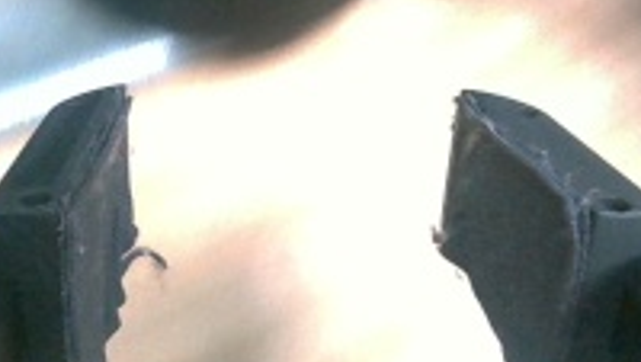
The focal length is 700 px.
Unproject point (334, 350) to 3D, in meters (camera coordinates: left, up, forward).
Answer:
(-0.002, -0.033, 0.141)

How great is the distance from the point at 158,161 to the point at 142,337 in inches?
1.51

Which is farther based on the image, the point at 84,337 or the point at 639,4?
the point at 639,4

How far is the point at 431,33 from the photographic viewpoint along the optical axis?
18.9cm

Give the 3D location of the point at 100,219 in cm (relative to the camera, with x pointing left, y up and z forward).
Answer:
(2.7, -0.5, 8.3)

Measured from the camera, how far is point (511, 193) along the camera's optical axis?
9.0cm

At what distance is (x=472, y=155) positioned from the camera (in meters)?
0.099

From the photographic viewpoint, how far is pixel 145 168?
0.484 ft

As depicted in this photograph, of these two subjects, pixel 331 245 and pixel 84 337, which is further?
pixel 331 245

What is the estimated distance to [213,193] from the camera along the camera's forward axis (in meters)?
0.149

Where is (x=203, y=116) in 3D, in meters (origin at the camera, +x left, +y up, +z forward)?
(0.027, 0.015, 0.157)

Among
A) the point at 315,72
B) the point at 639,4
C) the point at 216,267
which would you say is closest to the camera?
the point at 216,267

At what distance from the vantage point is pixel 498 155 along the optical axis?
0.093 m

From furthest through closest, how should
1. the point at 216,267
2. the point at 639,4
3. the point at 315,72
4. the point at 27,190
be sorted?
the point at 639,4, the point at 315,72, the point at 216,267, the point at 27,190

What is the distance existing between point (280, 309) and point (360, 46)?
7.4cm

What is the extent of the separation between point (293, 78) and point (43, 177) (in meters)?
0.101

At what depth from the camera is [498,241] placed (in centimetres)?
9.4

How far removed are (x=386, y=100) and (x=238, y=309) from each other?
0.214 feet

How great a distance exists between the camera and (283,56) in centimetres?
17.2

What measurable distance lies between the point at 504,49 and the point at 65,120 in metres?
0.137

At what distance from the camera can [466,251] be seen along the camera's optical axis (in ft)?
0.338

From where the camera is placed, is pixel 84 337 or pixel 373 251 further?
pixel 373 251

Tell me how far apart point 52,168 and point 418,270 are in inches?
3.76
